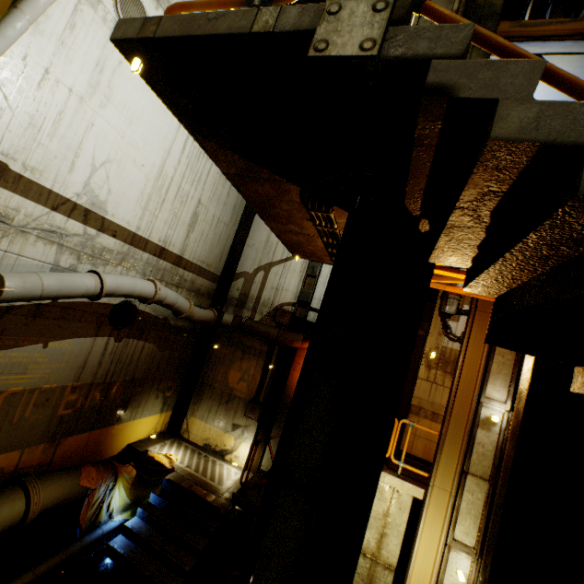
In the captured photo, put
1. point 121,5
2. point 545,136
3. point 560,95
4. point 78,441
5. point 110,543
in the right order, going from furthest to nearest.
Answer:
point 78,441 → point 110,543 → point 121,5 → point 560,95 → point 545,136

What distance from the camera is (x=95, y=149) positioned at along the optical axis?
6.32m

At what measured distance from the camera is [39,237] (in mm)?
5770

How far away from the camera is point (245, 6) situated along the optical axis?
2436mm

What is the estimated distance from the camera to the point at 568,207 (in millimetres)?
1425

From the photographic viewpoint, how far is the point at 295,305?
36.0 feet

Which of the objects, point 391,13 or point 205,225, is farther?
point 205,225

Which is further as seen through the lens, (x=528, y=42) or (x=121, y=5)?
(x=121, y=5)

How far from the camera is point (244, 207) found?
12244 mm

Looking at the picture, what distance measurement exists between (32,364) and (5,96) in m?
5.03

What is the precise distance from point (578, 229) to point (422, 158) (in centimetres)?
102

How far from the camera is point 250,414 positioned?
409 inches

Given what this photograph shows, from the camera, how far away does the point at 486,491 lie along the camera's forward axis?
6.20 m

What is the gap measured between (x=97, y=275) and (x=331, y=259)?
16.7 ft

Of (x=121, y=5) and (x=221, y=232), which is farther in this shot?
(x=221, y=232)

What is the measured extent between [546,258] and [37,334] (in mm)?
8303

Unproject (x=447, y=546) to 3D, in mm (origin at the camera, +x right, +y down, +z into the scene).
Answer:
(3225, 5293, 6167)

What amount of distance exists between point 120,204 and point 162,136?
2.19 m

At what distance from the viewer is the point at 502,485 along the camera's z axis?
10.9ft

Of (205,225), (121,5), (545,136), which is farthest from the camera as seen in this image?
(205,225)

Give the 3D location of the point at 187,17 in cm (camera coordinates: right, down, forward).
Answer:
(-84, -220, 235)

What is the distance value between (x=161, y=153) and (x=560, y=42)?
8.32 m

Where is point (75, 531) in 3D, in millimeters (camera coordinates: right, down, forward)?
(-5286, 5835, 7179)
